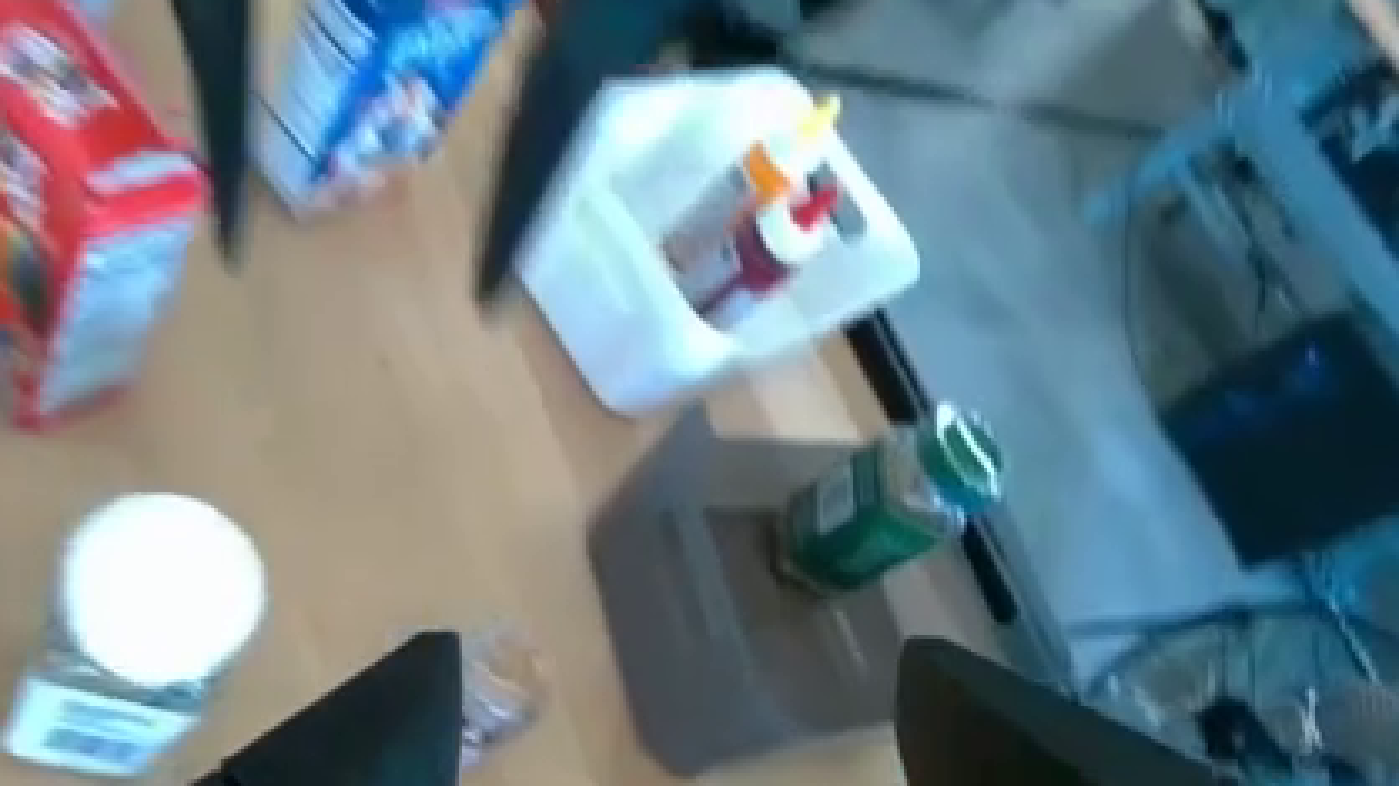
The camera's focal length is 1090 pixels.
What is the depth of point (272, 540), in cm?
39.9
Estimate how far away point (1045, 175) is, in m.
3.138
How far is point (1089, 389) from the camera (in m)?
2.667
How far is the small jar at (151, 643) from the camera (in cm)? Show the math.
Physical size ~ 4.2 cm
Endpoints: (52, 610), (226, 668)
Apparent size = sqrt((226 - 52)**2 + (668 - 610)**2) = 183 px
Depth = focal length * physical size / apparent size = 1090 * 4.2 / 183 = 25.0 cm
